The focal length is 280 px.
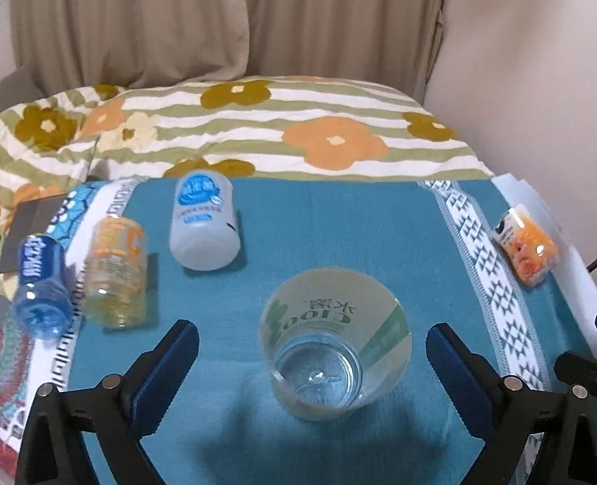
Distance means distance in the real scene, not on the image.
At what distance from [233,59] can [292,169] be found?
75.4cm

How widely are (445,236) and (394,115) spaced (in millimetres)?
772

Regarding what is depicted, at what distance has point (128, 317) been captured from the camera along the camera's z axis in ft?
0.62

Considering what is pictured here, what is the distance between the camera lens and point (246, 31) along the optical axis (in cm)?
86.1

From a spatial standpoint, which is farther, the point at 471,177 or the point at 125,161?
the point at 125,161

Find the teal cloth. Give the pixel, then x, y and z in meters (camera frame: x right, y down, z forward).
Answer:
(316, 222), at (0.019, -0.021, 0.289)

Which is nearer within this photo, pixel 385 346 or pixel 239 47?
pixel 385 346

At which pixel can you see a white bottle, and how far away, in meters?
[204,222], 0.203 meters

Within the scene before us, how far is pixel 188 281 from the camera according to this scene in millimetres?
234

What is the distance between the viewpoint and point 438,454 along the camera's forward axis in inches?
5.65

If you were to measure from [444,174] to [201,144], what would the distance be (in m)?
0.66

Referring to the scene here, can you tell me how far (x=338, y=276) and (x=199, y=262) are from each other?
0.469 feet

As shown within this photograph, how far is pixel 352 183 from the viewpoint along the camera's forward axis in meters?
0.34

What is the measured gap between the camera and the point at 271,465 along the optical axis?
0.14 metres

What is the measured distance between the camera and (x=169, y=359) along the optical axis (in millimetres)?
83

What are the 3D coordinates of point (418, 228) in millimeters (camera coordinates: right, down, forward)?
(134, -16, 291)

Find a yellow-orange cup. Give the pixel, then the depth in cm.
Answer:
[116,276], 17.4 cm

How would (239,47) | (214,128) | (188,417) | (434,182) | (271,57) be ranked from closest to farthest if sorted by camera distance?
(188,417) < (434,182) < (214,128) < (239,47) < (271,57)

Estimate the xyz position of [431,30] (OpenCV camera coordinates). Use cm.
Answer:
(60.9, -101.5, 91.4)

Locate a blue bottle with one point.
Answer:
(42, 285)

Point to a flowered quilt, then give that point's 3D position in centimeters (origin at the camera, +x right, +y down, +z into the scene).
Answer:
(271, 118), at (-8.6, -37.9, 79.0)

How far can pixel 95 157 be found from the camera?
0.66m
